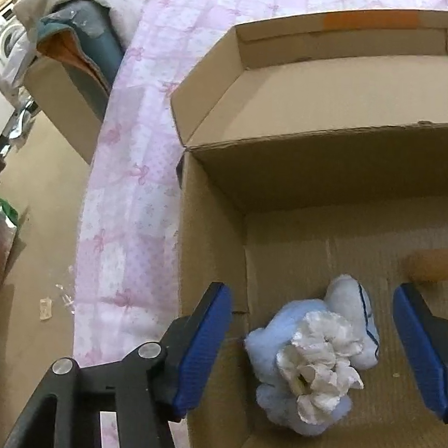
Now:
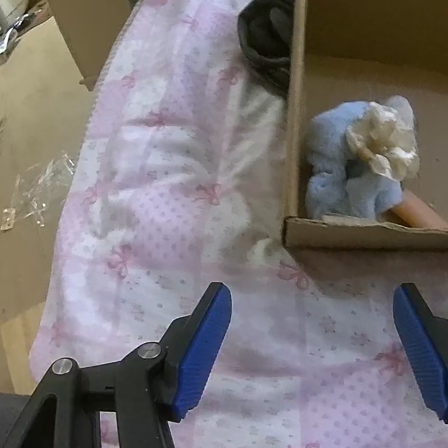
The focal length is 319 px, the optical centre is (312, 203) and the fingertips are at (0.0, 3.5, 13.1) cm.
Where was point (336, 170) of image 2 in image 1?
[277, 386]
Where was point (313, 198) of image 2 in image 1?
[262, 407]
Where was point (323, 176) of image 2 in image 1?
[267, 389]
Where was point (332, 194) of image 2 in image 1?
[278, 408]
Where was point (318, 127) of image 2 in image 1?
[250, 352]
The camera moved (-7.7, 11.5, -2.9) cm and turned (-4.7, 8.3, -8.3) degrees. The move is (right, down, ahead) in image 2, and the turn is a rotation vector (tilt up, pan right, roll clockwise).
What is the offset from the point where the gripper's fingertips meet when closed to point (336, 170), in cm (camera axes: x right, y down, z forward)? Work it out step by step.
Same point in image 1: (277, 386)
Lens distortion: too large to triangulate
Depth by eye ≈ 20.6 cm
Right of the camera = (x − centre x) × depth / focal length = (336 − 312) × 20.6 / 319 = 1.5 cm
Down from the camera = (y − centre y) × depth / focal length = (170 − 203) × 20.6 / 319 = -2.1 cm
From the fingertips = (right, down, depth) − fingertips = (1.5, -2.1, 20.6) − (0.0, 3.5, 13.1) = (1.5, -5.6, 7.5) cm
Between the fingers? no
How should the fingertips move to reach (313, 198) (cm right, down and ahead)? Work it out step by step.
Same point in image 1: (262, 407)
Lens distortion: too large to triangulate
Depth by eye ≈ 20.9 cm
Right of the camera = (x − centre x) × depth / focal length = (313 − 312) × 20.9 / 319 = 0.1 cm
Down from the camera = (y − centre y) × depth / focal length = (198 − 203) × 20.9 / 319 = -0.3 cm
From the fingertips = (right, down, depth) − fingertips = (0.1, -0.3, 20.9) − (0.0, 3.5, 13.1) = (0.1, -3.8, 7.8) cm
Between the fingers? no
